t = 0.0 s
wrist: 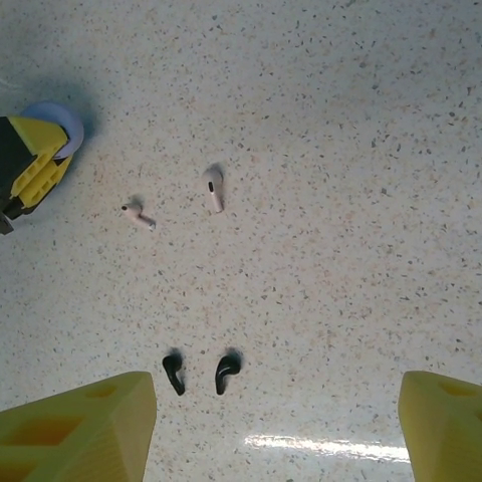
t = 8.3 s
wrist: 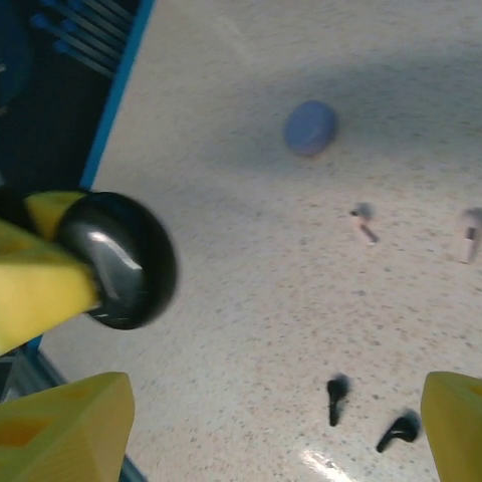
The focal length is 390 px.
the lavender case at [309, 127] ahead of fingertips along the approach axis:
287 mm
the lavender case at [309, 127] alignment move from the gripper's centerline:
32 mm to the right, 13 mm up
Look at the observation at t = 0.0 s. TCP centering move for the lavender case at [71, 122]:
172 mm to the left, 19 mm up
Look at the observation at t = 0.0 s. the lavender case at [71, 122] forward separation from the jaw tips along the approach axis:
276 mm
